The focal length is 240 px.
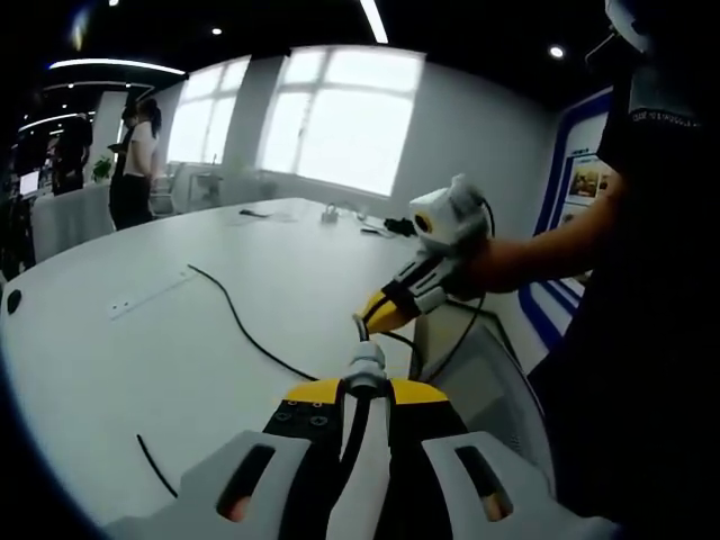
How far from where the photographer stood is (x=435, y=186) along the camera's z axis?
2.151m

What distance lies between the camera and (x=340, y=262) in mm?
872

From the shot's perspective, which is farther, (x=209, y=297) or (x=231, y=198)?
(x=231, y=198)

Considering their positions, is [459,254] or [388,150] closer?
[459,254]

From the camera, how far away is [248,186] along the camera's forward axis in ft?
5.546

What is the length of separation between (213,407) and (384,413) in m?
0.257

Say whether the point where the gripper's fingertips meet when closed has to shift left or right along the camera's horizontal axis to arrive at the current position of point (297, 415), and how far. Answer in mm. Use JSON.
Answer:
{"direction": "left", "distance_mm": 28}

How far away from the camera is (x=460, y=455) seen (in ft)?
0.162

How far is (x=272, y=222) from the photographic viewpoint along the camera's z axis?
1.163 m

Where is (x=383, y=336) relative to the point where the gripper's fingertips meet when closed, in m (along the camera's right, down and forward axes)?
(0.038, 0.083, 0.400)

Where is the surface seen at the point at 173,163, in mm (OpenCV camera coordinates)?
(-3189, -1833, 2716)

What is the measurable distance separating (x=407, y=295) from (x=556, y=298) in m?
1.847

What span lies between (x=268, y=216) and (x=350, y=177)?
1406 mm

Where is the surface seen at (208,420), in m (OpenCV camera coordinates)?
(-0.209, 0.197, 0.224)

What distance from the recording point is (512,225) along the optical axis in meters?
2.013

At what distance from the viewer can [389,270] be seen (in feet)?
3.022

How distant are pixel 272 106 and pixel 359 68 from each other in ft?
3.887

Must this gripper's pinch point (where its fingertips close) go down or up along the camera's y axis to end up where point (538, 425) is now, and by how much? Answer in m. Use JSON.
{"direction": "down", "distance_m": 0.101}

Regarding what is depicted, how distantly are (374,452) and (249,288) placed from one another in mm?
472

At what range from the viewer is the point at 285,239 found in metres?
0.970

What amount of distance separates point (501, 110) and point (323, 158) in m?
1.992

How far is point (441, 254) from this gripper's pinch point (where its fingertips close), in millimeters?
196

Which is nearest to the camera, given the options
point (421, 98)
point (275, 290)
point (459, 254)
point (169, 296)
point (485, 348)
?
point (459, 254)

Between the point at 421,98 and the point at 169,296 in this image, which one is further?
the point at 421,98

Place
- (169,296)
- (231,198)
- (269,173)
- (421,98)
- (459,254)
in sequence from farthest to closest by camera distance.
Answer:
(269,173)
(421,98)
(231,198)
(169,296)
(459,254)

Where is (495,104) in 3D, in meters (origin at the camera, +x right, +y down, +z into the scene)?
(1.310, -1.691, 1.667)

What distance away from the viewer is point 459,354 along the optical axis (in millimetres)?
349
